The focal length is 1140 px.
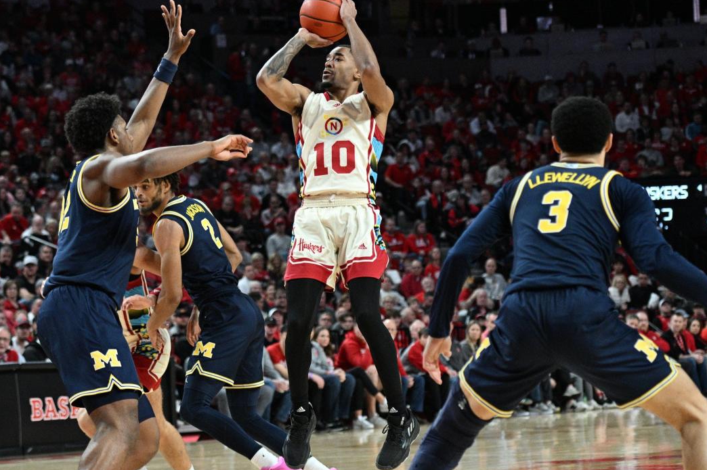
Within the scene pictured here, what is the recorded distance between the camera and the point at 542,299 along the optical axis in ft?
14.4

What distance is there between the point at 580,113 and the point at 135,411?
240cm

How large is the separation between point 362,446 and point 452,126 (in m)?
15.2

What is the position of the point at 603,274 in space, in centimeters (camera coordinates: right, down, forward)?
(99, 16, 452)

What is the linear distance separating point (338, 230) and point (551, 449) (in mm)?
4384

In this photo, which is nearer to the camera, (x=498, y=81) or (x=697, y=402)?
(x=697, y=402)

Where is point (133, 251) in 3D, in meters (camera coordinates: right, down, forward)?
(-1.08, 0.08, 5.57)

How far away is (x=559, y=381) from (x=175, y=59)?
1211cm

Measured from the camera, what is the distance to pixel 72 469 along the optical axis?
10.6 m

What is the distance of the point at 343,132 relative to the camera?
6868mm

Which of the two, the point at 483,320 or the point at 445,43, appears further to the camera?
the point at 445,43

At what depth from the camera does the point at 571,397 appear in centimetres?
1756

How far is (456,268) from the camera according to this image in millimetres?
4496

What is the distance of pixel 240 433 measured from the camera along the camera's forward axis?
22.8 feet

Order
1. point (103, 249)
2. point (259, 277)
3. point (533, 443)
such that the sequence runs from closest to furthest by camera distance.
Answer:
1. point (103, 249)
2. point (533, 443)
3. point (259, 277)

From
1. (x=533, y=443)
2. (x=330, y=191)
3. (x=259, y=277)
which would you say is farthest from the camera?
(x=259, y=277)

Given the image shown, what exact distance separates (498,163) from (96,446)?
20.0 metres

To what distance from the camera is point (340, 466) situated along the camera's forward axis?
9572 mm

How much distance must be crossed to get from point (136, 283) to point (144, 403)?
160cm

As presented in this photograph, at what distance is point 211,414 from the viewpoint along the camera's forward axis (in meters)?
6.96

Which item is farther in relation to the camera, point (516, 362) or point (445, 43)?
point (445, 43)

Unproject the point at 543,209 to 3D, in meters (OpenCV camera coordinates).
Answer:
(0.75, -0.10, 4.54)

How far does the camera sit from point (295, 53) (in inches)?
280
